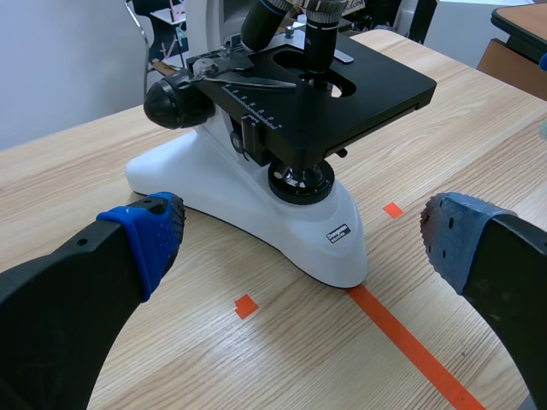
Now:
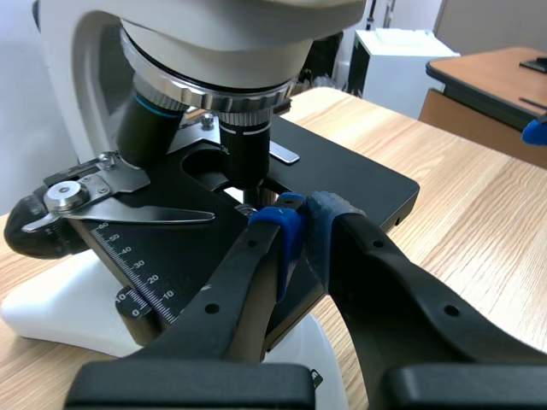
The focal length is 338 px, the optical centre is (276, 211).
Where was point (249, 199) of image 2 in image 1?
[316, 86]
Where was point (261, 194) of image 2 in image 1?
[323, 85]
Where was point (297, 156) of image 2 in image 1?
[352, 59]
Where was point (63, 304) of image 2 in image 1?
[169, 168]
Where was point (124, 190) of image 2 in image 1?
[238, 68]
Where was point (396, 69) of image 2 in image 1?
[463, 19]
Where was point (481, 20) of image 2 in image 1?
out of view
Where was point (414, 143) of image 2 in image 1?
[460, 87]
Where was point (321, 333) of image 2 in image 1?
[354, 203]
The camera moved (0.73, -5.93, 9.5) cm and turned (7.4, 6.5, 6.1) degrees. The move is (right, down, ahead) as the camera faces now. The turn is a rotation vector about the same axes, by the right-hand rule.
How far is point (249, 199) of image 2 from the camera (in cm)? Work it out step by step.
In image 1: (316, 86)
Lens distortion: small
With the camera's turn undone = (316, 86) rotated by (-7.4, -6.5, -6.1) degrees = (266, 133)
Shift in y = 133 - 199 = -66 px
Pixels from centre = 133 - 211 = -78 px
Depth = (focal length * move down - pixels from centre * move ahead) / shift = (338 * (-5.93) - (-78) * 9.5) / (-66) = (-2004.34 - (-741)) / (-66) = -1263.34 / (-66) = 19.1 cm
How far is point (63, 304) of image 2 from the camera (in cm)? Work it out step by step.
In image 1: (169, 168)
Lens distortion: small
With the camera's turn undone = (169, 168) rotated by (-7.4, -6.5, -6.1) degrees = (124, 225)
Shift in y = 225 - 304 = -79 px
Pixels from centre = 225 - 211 = 14 px
Depth = (focal length * move down - pixels from centre * move ahead) / shift = (338 * (-5.93) - 14 * 9.5) / (-79) = (-2004.34 - 133) / (-79) = -2137.34 / (-79) = 27.1 cm
